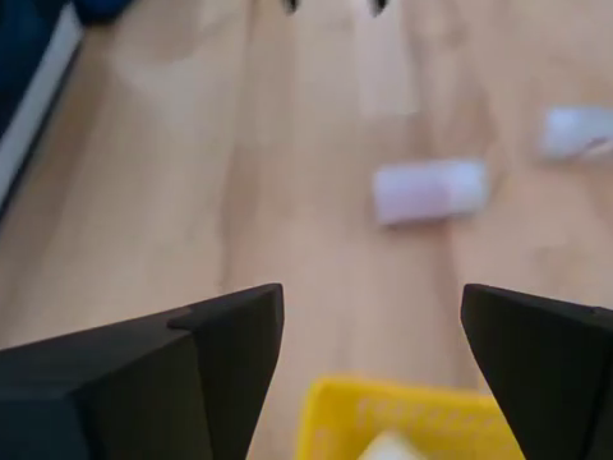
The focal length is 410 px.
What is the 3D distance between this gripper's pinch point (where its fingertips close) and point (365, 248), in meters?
0.136

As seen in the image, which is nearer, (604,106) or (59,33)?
(604,106)

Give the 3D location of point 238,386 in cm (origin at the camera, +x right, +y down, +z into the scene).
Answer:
(-1.1, 2.6, 7.0)

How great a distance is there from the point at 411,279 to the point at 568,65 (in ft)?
0.730

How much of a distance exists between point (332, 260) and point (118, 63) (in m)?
0.265

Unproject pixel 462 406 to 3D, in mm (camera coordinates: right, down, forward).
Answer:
(56, 64, 144)

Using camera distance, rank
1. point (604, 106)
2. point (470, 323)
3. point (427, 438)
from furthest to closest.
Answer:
point (604, 106) > point (427, 438) > point (470, 323)

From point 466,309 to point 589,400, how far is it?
0.137 feet

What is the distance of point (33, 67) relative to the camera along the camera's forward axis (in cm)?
28.7

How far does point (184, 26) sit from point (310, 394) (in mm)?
352

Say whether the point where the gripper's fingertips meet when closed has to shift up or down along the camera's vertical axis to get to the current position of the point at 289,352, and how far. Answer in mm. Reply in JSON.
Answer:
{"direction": "down", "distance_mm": 44}

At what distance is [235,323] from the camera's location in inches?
2.99

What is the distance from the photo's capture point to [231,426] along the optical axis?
0.223 ft

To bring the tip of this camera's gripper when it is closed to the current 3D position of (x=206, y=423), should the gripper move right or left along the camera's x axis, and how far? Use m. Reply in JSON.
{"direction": "left", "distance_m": 0.033}

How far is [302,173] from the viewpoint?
27.9cm

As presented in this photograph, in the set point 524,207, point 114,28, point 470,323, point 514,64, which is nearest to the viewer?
point 470,323

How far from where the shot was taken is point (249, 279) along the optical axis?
9.59 inches

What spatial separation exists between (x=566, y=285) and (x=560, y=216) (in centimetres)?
4.6

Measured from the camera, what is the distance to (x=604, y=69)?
0.295 m

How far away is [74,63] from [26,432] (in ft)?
1.327

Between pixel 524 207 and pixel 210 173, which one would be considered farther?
pixel 210 173

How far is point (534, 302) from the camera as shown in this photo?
8.3 centimetres

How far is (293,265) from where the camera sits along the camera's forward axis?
0.801 feet

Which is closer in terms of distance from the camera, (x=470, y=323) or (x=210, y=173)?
(x=470, y=323)

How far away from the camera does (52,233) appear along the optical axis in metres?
0.279

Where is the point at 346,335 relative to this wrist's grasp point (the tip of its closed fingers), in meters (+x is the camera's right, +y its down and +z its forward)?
(0.003, 0.036, 0.110)

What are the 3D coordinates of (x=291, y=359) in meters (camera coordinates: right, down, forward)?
(-0.007, 0.068, 0.216)
